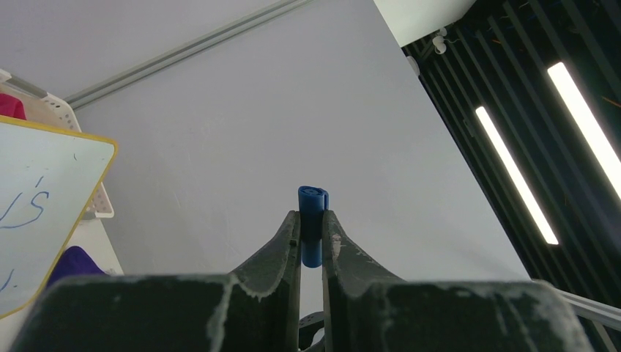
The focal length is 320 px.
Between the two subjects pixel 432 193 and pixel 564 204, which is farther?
pixel 564 204

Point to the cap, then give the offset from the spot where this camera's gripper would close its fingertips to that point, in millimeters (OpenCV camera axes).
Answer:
(313, 196), offset (1, -10, -13)

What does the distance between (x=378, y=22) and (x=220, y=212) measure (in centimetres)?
70.1

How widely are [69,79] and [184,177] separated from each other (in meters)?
0.365

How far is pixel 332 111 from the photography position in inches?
34.64

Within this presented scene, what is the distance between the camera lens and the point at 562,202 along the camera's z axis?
83.18 inches

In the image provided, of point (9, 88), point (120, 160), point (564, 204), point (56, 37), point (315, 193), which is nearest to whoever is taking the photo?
point (315, 193)

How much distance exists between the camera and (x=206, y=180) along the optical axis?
0.858 meters

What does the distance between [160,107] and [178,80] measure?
0.297 feet

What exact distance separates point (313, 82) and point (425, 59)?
2005 mm

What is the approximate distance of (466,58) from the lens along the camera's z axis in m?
2.223

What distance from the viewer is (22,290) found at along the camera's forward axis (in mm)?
439

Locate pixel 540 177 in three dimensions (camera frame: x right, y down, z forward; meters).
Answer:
(1.518, 0.001, 2.112)

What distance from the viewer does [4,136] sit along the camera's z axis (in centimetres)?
30.0

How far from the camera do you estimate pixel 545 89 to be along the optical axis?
188.2 cm

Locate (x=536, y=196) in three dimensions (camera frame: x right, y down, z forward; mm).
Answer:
(1516, 137, 2151)

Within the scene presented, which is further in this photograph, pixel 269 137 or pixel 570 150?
pixel 570 150

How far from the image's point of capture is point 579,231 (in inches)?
82.76
